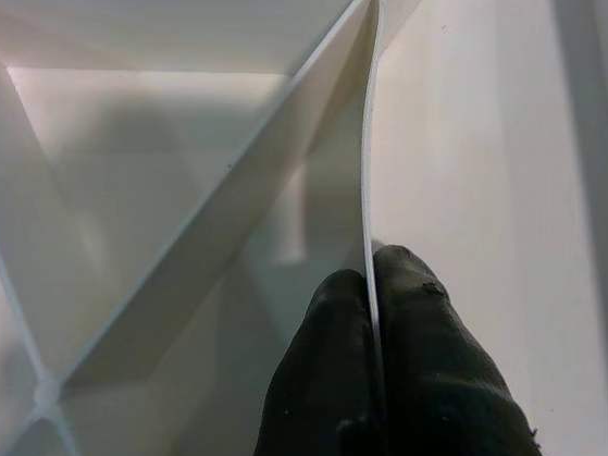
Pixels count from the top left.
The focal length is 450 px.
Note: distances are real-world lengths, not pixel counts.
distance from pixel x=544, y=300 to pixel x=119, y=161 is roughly 121 mm
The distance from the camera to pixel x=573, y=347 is 102 mm.
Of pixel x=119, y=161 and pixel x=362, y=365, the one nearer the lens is pixel x=362, y=365.
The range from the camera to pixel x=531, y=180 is 111 mm.
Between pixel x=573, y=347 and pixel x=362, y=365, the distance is 69 mm.
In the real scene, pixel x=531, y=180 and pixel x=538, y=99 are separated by 23 mm, point to point.
